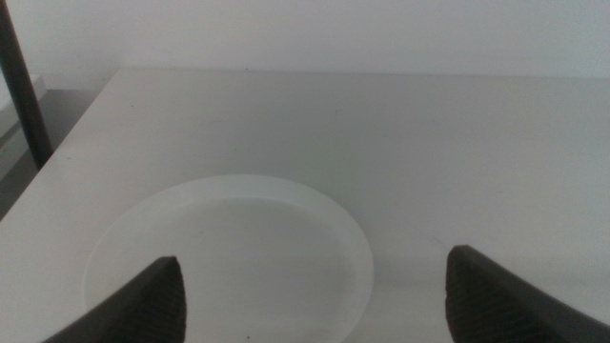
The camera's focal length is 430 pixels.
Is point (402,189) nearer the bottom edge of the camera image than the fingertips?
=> No.
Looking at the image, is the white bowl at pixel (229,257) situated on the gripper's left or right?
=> Hmm, left.
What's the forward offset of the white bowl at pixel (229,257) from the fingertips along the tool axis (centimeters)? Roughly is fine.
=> Approx. 18 cm.
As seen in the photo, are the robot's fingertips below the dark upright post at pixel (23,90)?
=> Yes.
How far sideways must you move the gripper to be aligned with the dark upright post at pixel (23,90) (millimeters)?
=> Probably 253 mm left.
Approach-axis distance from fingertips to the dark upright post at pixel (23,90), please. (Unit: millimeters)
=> Roughly 284 mm.
